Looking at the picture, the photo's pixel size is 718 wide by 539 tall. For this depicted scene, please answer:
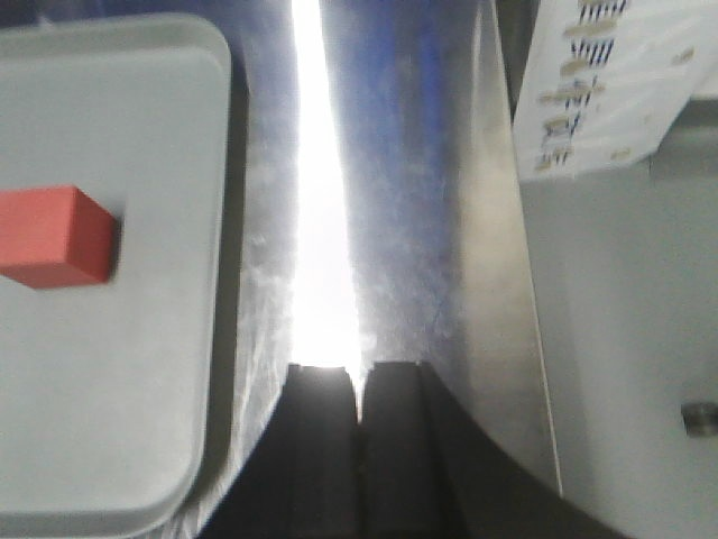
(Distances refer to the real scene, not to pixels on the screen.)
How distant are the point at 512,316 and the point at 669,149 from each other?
3.461 feet

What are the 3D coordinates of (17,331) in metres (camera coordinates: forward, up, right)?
(0.258, -0.038, -0.157)

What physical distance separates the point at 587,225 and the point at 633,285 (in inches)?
5.55

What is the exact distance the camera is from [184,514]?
0.22 meters

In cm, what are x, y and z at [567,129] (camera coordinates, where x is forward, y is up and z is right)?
(99.3, 21.3, 36.8)

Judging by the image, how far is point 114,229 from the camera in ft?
0.89

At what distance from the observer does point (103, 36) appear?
0.979ft

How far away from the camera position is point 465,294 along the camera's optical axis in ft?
0.81

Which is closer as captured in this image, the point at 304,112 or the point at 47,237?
the point at 47,237

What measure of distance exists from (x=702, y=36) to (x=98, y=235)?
0.89m

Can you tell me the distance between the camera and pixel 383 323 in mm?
247

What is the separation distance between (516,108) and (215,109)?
0.73 meters

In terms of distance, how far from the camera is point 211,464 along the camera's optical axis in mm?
232

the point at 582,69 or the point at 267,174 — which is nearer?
the point at 267,174

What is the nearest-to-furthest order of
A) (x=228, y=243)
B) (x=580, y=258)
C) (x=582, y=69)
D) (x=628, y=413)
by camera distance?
(x=228, y=243), (x=582, y=69), (x=628, y=413), (x=580, y=258)

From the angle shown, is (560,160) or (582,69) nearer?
(582,69)

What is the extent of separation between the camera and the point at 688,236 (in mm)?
1041

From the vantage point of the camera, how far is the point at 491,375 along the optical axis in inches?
9.18

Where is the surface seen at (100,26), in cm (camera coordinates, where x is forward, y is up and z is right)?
(29.6, 11.8, -13.6)

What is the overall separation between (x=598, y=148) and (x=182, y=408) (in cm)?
100.8

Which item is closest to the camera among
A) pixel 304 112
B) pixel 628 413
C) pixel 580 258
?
pixel 304 112

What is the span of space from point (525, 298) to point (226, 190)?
145 millimetres

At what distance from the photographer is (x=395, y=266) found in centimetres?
25.5
